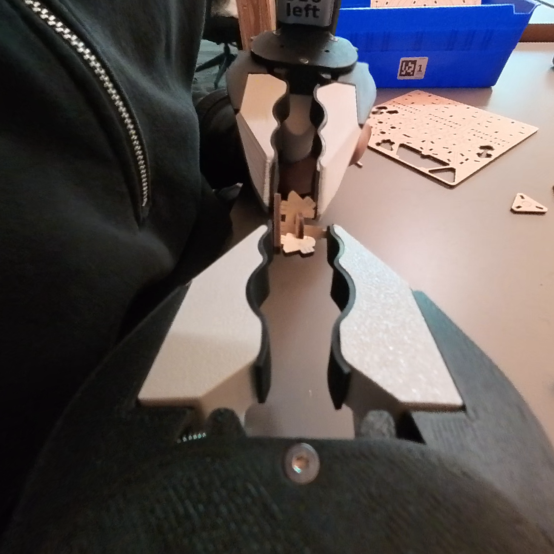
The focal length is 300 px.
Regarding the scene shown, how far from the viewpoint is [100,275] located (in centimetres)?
13.2

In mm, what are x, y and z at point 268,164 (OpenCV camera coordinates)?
(-3, -55, 145)

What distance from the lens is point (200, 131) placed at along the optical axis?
291mm

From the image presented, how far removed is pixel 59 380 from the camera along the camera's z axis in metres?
0.117

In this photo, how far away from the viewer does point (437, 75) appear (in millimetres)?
422

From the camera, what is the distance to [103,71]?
127 millimetres

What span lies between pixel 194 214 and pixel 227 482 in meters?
0.197

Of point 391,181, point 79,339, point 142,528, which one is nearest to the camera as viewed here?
point 142,528

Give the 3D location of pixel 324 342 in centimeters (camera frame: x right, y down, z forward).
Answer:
(3.2, 4.1, 19.7)

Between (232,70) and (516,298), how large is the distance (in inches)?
9.60

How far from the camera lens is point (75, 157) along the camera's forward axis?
124mm

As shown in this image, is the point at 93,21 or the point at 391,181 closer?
the point at 93,21

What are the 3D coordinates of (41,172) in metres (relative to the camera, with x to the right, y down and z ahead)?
(-0.082, -0.038, 0.112)

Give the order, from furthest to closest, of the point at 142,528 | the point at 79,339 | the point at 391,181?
the point at 391,181 > the point at 79,339 > the point at 142,528

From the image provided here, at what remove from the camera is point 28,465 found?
0.367ft

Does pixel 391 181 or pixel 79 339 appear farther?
pixel 391 181

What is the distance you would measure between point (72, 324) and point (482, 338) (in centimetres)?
21.7

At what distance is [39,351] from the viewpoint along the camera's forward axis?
0.364ft

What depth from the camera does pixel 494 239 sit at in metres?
0.235

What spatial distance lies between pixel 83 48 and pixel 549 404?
0.914 ft

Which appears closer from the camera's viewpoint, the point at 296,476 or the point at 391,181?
the point at 296,476

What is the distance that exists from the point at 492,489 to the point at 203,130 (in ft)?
1.039

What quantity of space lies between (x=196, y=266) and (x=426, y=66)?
17.88 inches
